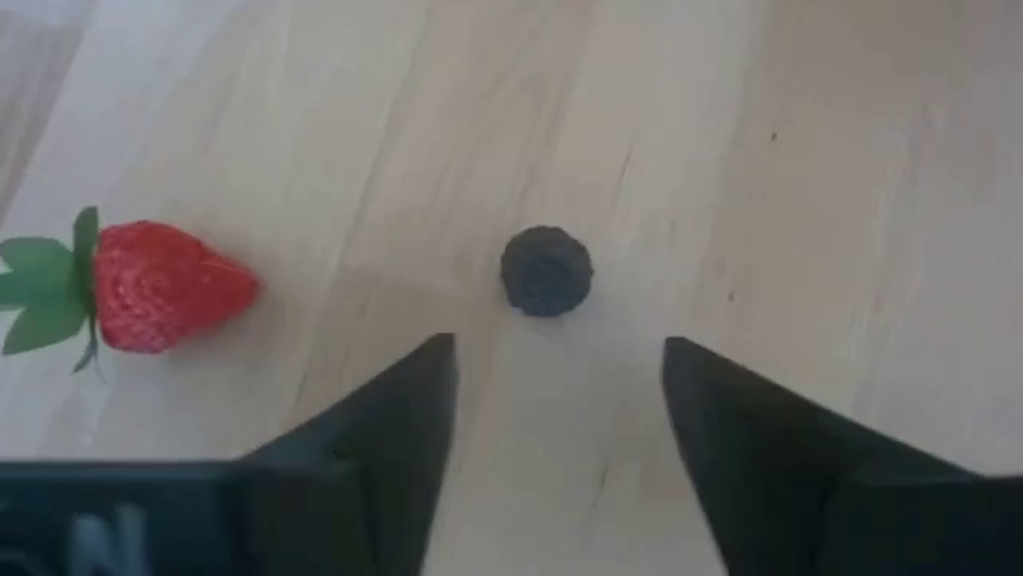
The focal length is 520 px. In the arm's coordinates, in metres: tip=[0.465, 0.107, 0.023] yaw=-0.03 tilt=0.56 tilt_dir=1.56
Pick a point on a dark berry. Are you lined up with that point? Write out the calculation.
Dark berry: at (547, 271)
Going straight down, the gripper lands at: (550, 376)
Offset right in the image ≈ -0.002 m
Offset up in the image ≈ 0.024 m
Image right, in the arm's axes = (cos(yaw), sin(yaw)) = (cos(-0.03), sin(-0.03)) = (1.000, -0.030)
Image up, in the arm's axes = (-sin(yaw), cos(yaw)) = (0.030, 1.000)
Move = offset right * image right + offset up * image up = -0.002 * (1.000, -0.030) + 0.024 * (0.030, 1.000) = (-0.001, 0.024) m
New position = tip + move = (0.465, 0.107) + (-0.001, 0.024) = (0.464, 0.131) m
Length of the move = sqrt((-0.001)^2 + 0.024^2) = 0.024 m
Lined up (within 0.02 m)? 0.024 >= 0.02, so no
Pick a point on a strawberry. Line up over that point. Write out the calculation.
Strawberry: at (151, 288)
Going straight down, the gripper lands at: (550, 376)
Offset right in the image ≈ -0.090 m
Offset up in the image ≈ 0.017 m
Image right, in the arm's axes = (cos(yaw), sin(yaw)) = (cos(-0.03), sin(-0.03)) = (1.000, -0.030)
Image up, in the arm's axes = (-sin(yaw), cos(yaw)) = (0.030, 1.000)
Move = offset right * image right + offset up * image up = -0.090 * (1.000, -0.030) + 0.017 * (0.030, 1.000) = (-0.089, 0.020) m
New position = tip + move = (0.465, 0.107) + (-0.089, 0.020) = (0.376, 0.127) m
Length of the move = sqrt((-0.089)^2 + 0.020^2) = 0.091 m
Lined up before moving (within 0.02 m)? 0.091 >= 0.02, so no
